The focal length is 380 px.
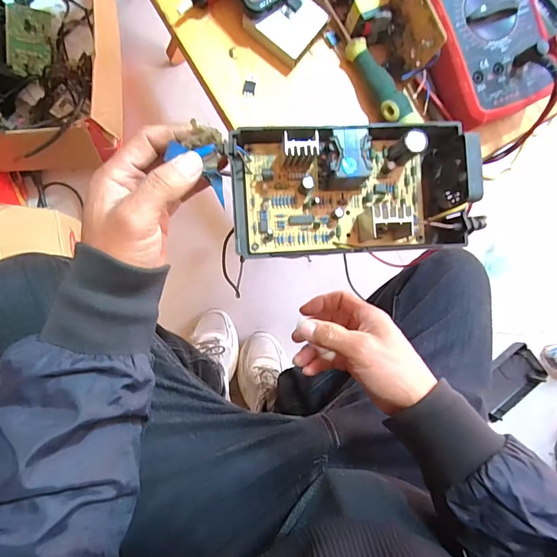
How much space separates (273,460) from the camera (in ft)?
1.295

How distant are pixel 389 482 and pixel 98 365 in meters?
0.316

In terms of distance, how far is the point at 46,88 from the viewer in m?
0.749

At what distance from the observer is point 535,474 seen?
295 mm

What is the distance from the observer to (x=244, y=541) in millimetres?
369

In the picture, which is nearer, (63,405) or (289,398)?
(63,405)

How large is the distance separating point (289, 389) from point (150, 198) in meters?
0.499

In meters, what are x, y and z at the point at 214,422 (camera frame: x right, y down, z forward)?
(-0.064, 0.145, 0.380)

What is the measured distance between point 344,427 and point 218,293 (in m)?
0.509

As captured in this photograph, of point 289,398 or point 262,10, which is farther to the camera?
point 289,398

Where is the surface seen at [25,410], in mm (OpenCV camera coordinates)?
(-163, 85, 243)

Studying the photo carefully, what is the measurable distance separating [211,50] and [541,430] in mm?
1121

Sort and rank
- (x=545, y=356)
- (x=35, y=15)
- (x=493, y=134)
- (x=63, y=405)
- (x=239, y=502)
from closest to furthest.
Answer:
(x=63, y=405) < (x=493, y=134) < (x=239, y=502) < (x=35, y=15) < (x=545, y=356)

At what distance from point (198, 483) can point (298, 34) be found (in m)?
0.409

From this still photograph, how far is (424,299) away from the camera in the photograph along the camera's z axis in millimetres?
524

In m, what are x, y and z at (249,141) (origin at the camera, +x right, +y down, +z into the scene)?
(-0.023, -0.109, 0.299)

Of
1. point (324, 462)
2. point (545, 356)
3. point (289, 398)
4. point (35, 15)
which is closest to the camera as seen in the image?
point (324, 462)

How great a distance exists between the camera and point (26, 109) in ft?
2.563

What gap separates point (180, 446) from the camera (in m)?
0.360

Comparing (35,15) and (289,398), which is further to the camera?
(35,15)

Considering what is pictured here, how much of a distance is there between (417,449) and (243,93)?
1.135 feet

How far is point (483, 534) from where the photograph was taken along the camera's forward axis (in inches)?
11.79

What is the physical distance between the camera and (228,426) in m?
0.387
